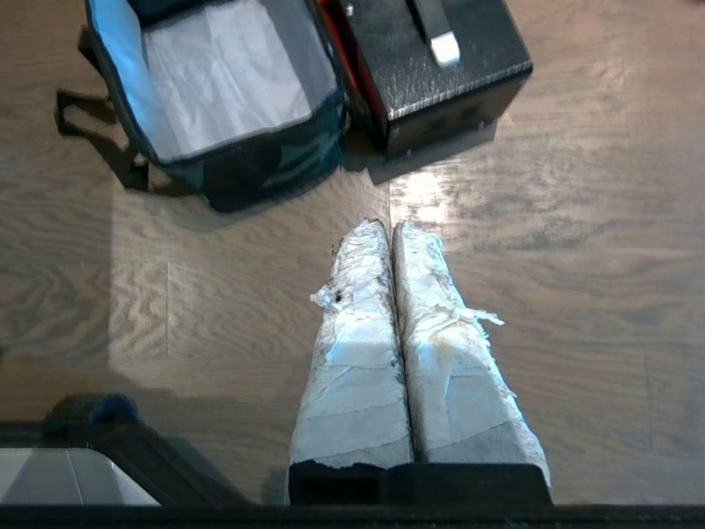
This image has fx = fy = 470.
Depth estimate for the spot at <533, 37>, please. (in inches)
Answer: Looks like 24.4 inches.
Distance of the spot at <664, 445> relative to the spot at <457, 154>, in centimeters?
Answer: I'd say 43.5 centimeters.
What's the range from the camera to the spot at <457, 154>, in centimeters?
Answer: Its depth is about 60.9 centimeters.
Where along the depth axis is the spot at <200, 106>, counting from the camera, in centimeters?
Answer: Somewhere near 62.6 centimeters.
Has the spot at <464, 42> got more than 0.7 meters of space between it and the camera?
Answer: No.
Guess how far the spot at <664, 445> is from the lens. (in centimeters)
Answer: 56.7 centimeters, roughly.
